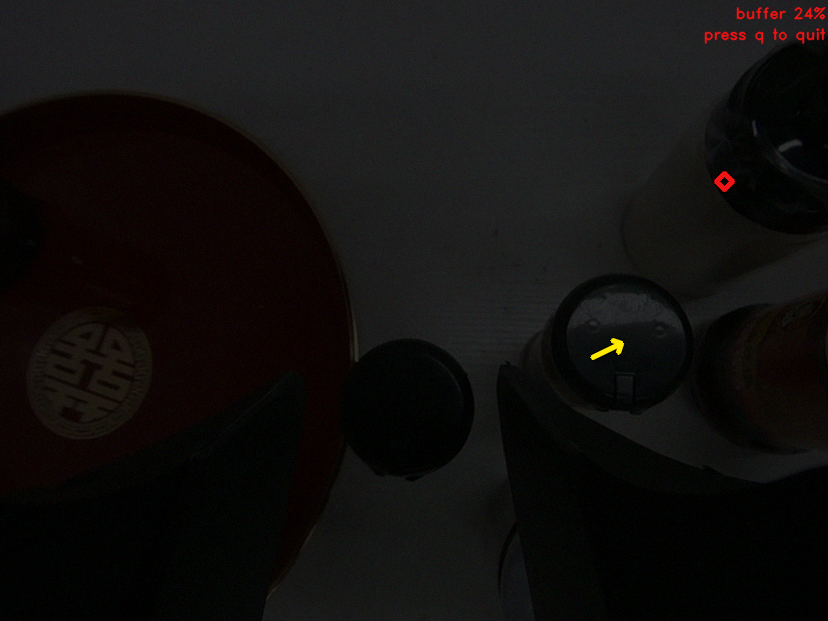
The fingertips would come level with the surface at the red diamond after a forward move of 6 centimetres.
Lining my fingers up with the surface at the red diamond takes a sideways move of 11 centimetres to the right.
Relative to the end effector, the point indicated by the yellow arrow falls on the right.
